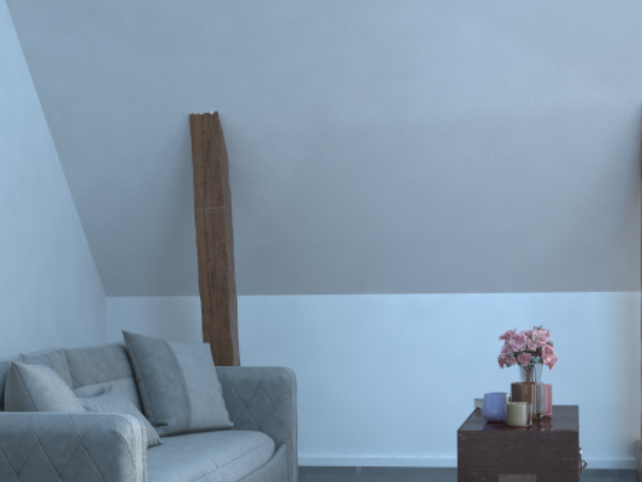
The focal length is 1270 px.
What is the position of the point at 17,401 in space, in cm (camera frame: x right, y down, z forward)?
(-100, 53, 422)

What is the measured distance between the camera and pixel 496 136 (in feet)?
20.4

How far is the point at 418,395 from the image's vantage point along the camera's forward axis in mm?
6912

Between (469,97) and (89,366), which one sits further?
(469,97)

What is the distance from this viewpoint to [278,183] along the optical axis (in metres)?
6.59

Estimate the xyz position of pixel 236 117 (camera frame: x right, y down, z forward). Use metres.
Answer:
(-0.42, -0.61, 6.38)

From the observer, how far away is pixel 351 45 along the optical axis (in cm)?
601

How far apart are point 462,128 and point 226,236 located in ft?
4.29

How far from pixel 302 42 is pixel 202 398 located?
1731 mm

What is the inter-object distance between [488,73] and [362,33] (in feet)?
2.04

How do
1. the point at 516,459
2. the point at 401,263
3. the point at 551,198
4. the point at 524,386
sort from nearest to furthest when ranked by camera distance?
the point at 516,459 < the point at 524,386 < the point at 551,198 < the point at 401,263

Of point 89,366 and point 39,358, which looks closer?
point 39,358

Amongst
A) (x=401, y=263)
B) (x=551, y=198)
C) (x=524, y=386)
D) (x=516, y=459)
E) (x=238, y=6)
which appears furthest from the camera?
(x=401, y=263)

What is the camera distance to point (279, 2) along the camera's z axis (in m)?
5.93

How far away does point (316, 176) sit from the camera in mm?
6531

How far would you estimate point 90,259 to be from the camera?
709 cm

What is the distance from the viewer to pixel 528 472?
4378 mm

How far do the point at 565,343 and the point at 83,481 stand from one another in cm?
352

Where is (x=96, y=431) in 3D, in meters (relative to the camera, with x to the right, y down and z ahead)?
(-0.69, 0.58, 3.91)

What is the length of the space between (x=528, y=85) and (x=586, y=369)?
5.47 ft

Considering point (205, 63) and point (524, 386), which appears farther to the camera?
point (205, 63)

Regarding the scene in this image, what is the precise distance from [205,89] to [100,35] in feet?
1.81

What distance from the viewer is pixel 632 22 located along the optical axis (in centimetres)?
571
